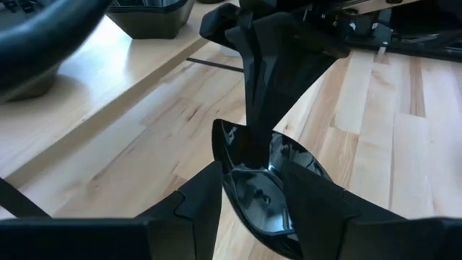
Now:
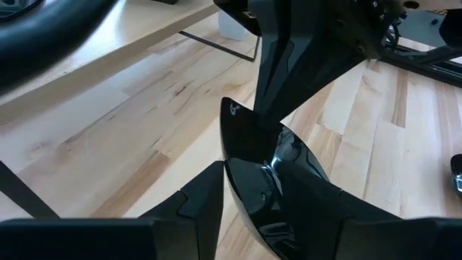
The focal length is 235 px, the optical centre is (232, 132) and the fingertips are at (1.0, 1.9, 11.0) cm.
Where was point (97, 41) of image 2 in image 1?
[108, 86]
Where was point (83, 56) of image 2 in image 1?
[98, 102]
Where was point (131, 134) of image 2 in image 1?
[151, 163]
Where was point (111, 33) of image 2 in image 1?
[120, 76]
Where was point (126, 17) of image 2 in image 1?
[133, 58]
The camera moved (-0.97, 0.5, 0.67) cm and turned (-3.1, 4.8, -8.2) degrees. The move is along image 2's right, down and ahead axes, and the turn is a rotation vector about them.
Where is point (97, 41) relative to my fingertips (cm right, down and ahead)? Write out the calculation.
In image 1: (108, 86)
Lens distortion: small
With the camera's turn undone = (108, 86) rotated by (3.1, -4.8, 8.2) degrees = (89, 50)
Disparity in y = 50 - 41 = 9 px, too small to triangulate
Estimated depth ≈ 18.3 cm
Right of the camera ≈ -10.7 cm
Down from the camera ≈ -7.2 cm
Offset = (right, down, depth) - fingertips = (-10.7, -7.2, 18.3) - (1.0, 1.9, 11.0) = (-11.7, -9.1, 7.3) cm
Between the fingers? no
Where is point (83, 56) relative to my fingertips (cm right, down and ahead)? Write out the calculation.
In image 1: (98, 102)
Lens distortion: small
With the camera's turn undone = (98, 102) rotated by (3.1, -4.8, 8.2) degrees = (76, 65)
Disparity in y = 65 - 56 = 9 px, too small to triangulate
Estimated depth ≈ 16.7 cm
Right of the camera ≈ -10.8 cm
Down from the camera ≈ -5.5 cm
Offset = (right, down, depth) - fingertips = (-10.8, -5.5, 16.7) - (1.0, 1.9, 11.0) = (-11.8, -7.4, 5.7) cm
Between the fingers? no
